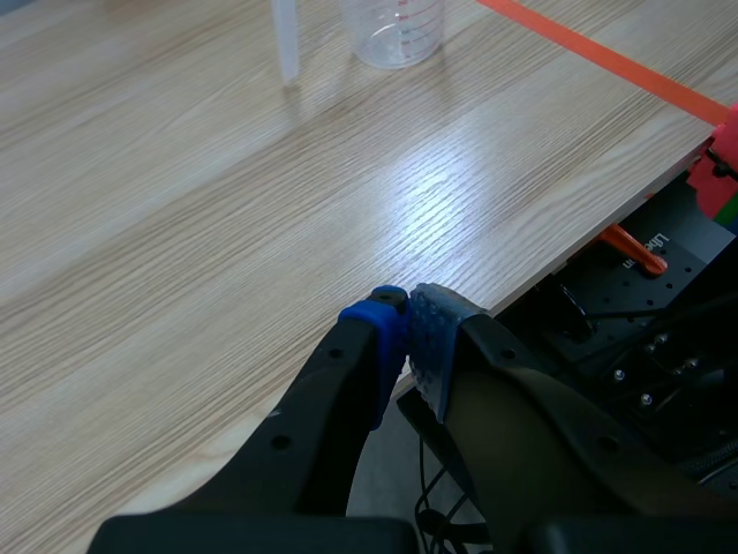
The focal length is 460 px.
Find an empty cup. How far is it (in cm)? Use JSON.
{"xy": [398, 25], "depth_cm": 32.1}
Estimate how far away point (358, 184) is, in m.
0.30
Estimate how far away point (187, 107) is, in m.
0.37
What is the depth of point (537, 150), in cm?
29.9
